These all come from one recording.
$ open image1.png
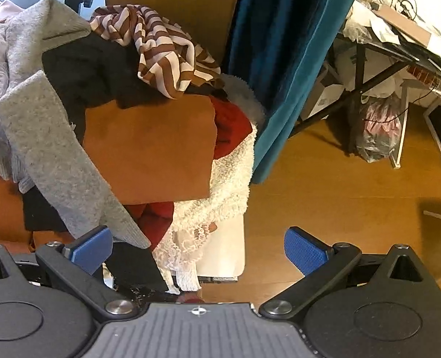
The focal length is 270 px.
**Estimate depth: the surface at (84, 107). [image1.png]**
0.365 m

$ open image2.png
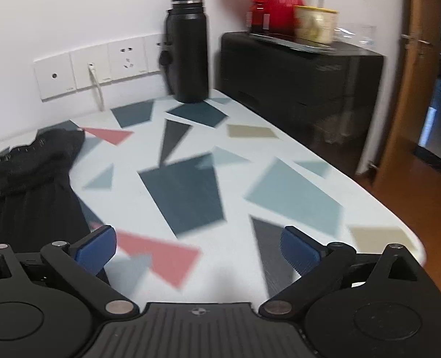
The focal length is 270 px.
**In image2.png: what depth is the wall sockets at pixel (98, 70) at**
0.496 m

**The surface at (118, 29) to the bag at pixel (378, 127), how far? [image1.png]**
1.388 m

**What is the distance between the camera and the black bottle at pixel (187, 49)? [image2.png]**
0.498 m

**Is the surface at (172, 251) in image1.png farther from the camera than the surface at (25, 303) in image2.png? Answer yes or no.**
yes

